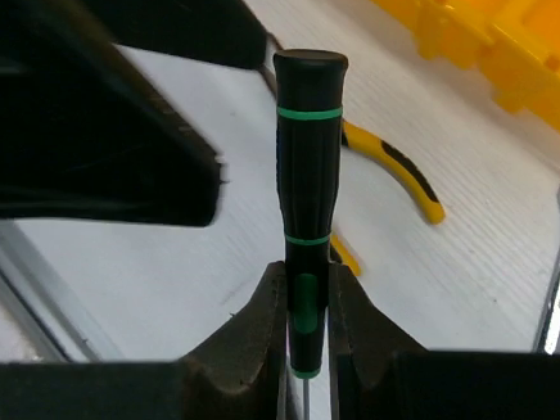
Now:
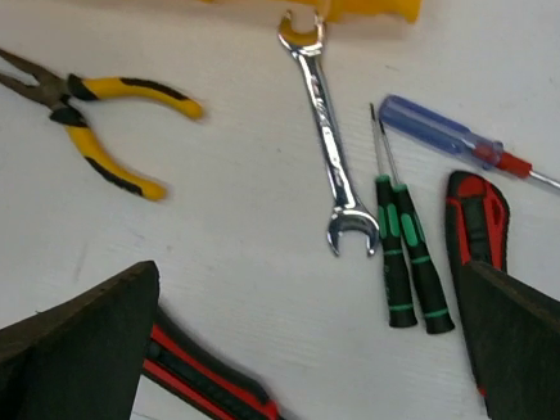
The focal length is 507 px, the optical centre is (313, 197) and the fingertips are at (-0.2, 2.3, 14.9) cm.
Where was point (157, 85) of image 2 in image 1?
[415, 169]
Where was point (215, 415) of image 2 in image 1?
out of view
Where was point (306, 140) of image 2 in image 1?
[528, 307]
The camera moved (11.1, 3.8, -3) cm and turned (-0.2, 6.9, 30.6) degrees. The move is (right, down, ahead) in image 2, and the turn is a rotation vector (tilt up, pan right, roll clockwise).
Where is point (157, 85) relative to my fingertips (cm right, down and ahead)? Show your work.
Match in image 1: (415, 169)
Lens distortion: small
Without the rotation = (415, 169) rotated by (0.2, -6.9, -30.6) degrees = (327, 136)
Parallax in x = 327 - 157 = 170 px
Pixels from centre = 327 - 313 = 14 px
Depth = (focal length * move right - pixels from centre * move ahead) / parallax = (507 * 11.1 - 14 * (-3)) / 170 = (5627.7 - (-42)) / 170 = 5669.7 / 170 = 33.4 cm
Right of the camera = (x - centre x) * depth / focal length = (157 - 313) * 33.4 / 507 = -10.3 cm
Down from the camera = (y - centre y) * depth / focal length = (85 - 197) * 33.4 / 507 = -7.4 cm
From the fingertips = (right, down, depth) - fingertips = (-10.3, -7.4, 33.4) - (-0.2, 2.3, 14.9) = (-10.1, -9.7, 18.5) cm
Would closing now pinch that exact spot? no
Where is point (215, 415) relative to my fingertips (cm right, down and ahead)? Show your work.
Match in image 1: out of view, so can't triangulate
Depth: about 32.0 cm
Right of the camera = (x - centre x) * depth / focal length = (215 - 313) * 32.0 / 507 = -6.2 cm
Down from the camera = (y - centre y) * depth / focal length = (415 - 197) * 32.0 / 507 = 13.8 cm
From the fingertips = (right, down, depth) - fingertips = (-6.2, 13.8, 32.0) - (-0.2, 2.3, 14.9) = (-6.0, 11.5, 17.1) cm
Would closing now pinch that exact spot? no
